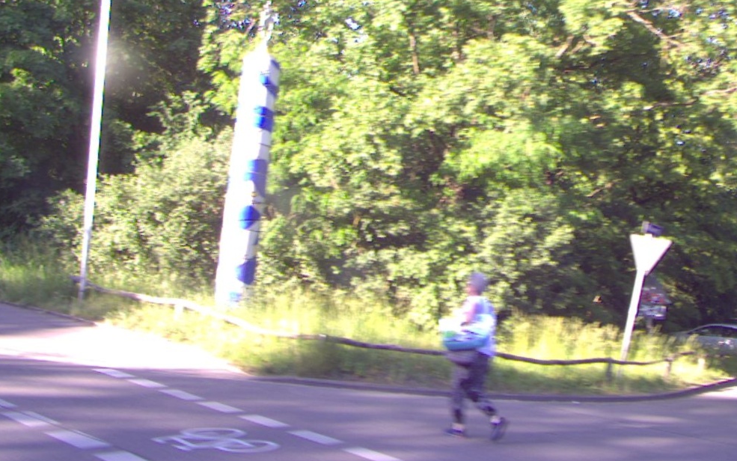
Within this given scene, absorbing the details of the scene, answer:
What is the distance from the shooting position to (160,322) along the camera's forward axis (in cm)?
1197

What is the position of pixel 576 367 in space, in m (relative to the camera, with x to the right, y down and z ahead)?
(3.71, 2.35, 12.73)

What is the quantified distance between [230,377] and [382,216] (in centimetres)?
590

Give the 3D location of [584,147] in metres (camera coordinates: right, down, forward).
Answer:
(4.54, -1.66, 15.24)

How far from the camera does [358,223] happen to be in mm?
14935

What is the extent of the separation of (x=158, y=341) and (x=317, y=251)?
16.0 ft

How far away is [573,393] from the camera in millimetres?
11621

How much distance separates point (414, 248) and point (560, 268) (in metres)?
3.18

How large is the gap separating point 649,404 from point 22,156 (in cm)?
1525

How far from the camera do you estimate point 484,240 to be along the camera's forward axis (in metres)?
14.7

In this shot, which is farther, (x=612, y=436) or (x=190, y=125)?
(x=190, y=125)

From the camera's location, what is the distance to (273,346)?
10714 millimetres

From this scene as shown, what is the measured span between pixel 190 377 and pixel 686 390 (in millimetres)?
9860

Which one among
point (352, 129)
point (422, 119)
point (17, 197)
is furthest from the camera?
point (17, 197)

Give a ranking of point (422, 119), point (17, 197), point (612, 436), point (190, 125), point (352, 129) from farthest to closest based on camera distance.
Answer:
1. point (17, 197)
2. point (190, 125)
3. point (352, 129)
4. point (422, 119)
5. point (612, 436)

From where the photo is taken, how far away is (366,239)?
15.5 meters

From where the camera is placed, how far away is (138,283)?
16.7 meters

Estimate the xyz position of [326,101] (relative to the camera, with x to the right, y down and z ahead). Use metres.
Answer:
(-0.90, -2.76, 16.86)

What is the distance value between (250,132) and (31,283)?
16.0 ft

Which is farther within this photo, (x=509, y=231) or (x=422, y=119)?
(x=509, y=231)

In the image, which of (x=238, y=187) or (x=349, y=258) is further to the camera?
(x=349, y=258)

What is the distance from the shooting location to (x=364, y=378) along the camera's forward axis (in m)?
10.2

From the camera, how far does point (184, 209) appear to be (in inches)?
647
